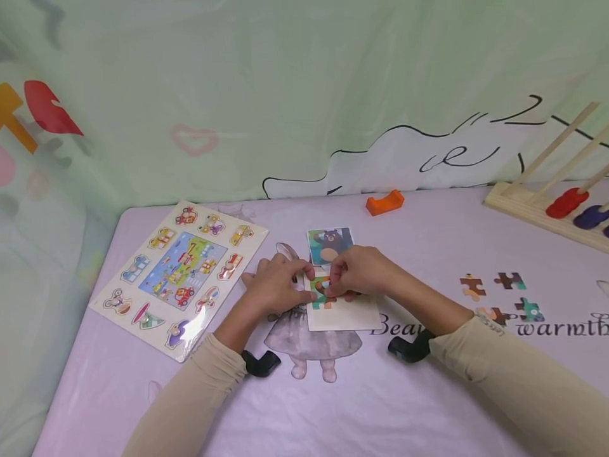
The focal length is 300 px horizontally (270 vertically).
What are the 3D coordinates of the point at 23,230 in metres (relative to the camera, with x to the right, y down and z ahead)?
(-0.403, 0.002, 0.377)

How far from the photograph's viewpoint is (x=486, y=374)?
0.361 meters

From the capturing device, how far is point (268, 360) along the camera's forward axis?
0.435 meters

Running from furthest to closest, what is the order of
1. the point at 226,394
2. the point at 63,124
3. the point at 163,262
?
the point at 163,262 > the point at 63,124 > the point at 226,394

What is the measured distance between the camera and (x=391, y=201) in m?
0.609

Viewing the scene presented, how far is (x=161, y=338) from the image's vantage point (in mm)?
466

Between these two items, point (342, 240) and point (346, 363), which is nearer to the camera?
point (346, 363)

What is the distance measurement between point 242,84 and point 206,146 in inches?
5.80

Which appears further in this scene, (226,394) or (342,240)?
(342,240)

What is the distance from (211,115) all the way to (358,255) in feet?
1.044

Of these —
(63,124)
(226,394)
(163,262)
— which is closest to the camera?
(226,394)

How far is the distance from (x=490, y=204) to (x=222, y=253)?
19.69 inches

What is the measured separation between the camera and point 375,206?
608mm

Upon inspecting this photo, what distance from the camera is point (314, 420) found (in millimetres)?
412

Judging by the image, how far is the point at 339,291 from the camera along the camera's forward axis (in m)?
0.500

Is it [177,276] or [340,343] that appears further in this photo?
[177,276]

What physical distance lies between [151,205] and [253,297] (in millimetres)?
395

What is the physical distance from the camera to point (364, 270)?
0.443 metres

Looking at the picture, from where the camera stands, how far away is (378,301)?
503mm

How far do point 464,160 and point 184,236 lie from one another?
1.732 ft

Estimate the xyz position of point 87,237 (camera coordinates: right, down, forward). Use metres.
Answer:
(-0.408, 0.018, 0.514)

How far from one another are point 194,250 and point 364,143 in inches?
14.50

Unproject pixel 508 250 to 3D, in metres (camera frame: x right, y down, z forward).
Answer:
(0.332, 0.041, 0.566)
